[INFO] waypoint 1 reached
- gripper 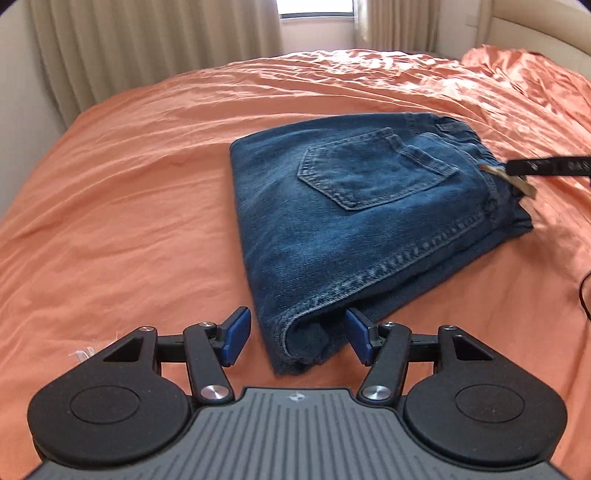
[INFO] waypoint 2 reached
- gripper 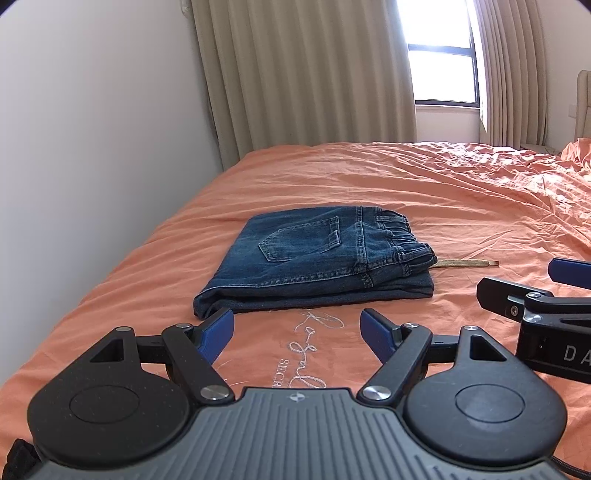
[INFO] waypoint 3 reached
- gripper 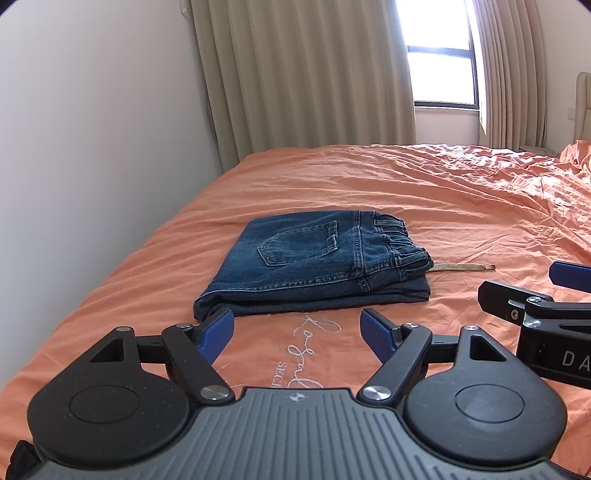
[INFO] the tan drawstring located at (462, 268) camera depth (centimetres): 41
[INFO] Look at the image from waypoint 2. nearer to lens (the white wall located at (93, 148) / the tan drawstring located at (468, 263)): tan drawstring
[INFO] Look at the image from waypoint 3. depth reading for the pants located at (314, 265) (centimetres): 39
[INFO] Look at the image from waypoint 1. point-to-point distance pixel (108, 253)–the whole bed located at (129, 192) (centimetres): 11
